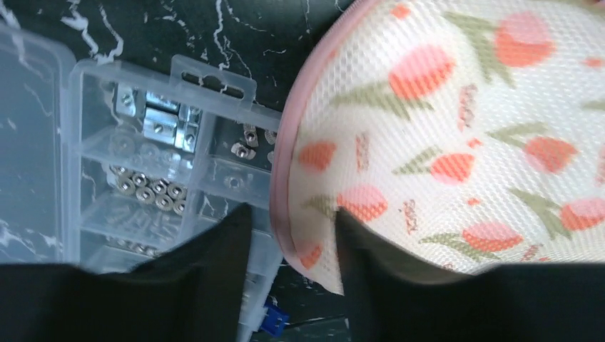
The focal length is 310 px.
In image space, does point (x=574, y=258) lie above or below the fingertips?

Below

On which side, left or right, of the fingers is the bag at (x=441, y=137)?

Right

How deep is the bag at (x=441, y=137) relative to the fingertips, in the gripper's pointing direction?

Approximately 0.027 m

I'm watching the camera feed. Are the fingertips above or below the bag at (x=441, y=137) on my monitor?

Below

